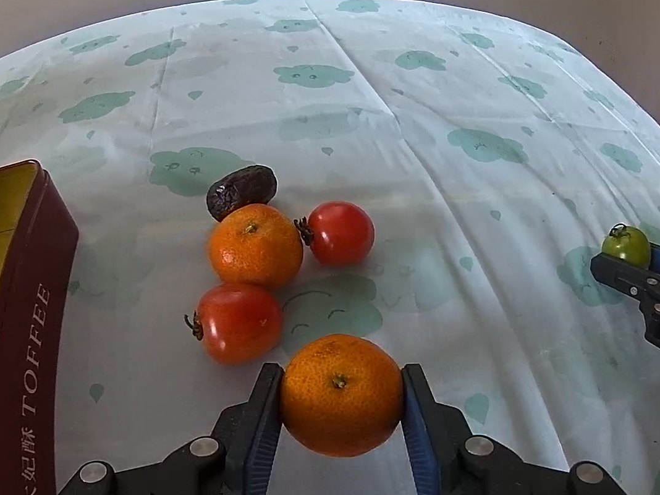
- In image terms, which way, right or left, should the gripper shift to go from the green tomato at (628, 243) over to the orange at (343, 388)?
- left
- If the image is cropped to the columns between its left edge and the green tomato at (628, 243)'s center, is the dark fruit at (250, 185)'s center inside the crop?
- yes
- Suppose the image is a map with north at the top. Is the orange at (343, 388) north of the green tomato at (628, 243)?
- no
